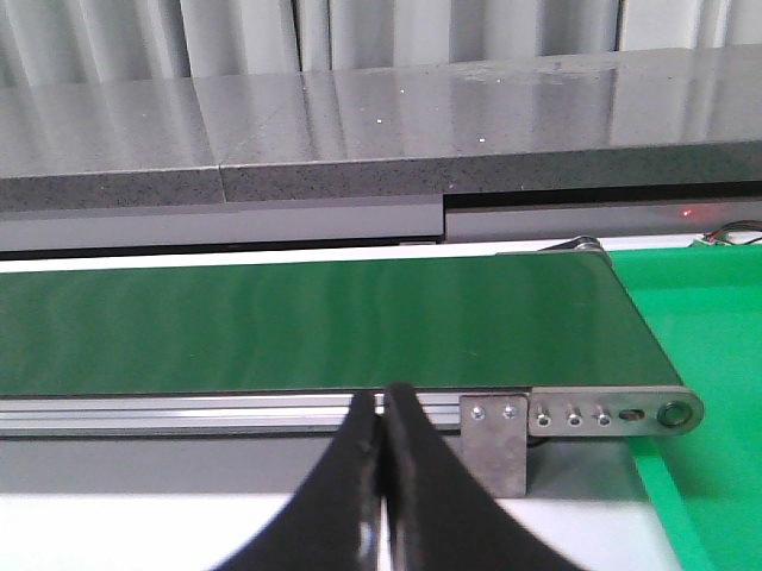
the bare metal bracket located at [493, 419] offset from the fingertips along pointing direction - 0.154 m
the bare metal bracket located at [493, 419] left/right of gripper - right
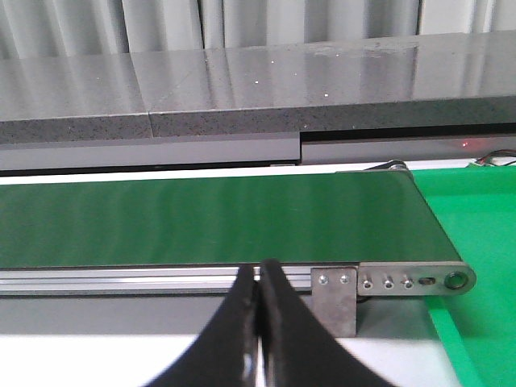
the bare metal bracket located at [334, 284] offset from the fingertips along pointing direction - 0.155 m
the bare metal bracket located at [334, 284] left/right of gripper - right
